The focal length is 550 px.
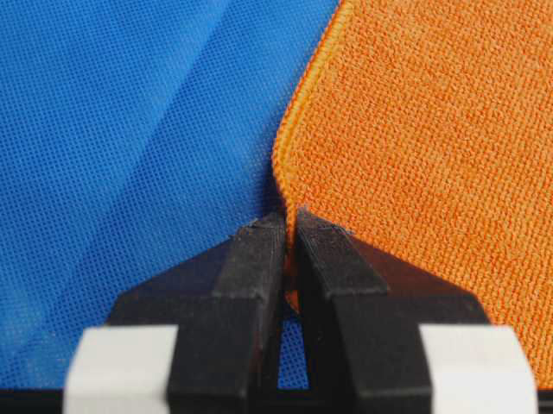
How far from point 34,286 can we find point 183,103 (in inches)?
2.65

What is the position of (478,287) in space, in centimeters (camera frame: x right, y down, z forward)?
(6.4, 2.5, 16.5)

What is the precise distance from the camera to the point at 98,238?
0.15 metres

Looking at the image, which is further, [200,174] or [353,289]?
[200,174]

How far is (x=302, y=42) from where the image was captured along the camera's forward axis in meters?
0.17

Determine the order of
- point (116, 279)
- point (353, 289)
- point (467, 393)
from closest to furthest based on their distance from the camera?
point (467, 393)
point (353, 289)
point (116, 279)

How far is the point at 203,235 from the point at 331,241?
53mm

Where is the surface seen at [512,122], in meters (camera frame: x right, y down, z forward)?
(0.078, -0.026, 0.173)

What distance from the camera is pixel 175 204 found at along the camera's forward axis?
0.16 metres

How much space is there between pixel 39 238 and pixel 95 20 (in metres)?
0.07

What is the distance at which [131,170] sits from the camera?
0.522ft

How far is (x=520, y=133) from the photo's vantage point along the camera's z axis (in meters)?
0.17

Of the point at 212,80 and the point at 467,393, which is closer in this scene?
the point at 467,393

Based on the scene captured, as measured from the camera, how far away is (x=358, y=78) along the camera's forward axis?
176 mm

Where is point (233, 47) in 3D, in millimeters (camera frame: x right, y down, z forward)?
(-10, -49, 171)

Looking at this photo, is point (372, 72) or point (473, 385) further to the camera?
point (372, 72)

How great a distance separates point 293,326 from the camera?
0.17 meters

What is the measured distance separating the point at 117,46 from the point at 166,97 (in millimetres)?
23

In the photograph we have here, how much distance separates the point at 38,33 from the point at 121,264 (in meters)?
0.08

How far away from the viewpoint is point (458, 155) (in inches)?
6.76

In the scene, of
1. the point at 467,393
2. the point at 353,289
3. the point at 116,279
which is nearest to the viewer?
the point at 467,393

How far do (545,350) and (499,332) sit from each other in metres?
0.11

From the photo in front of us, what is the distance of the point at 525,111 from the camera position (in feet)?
0.57
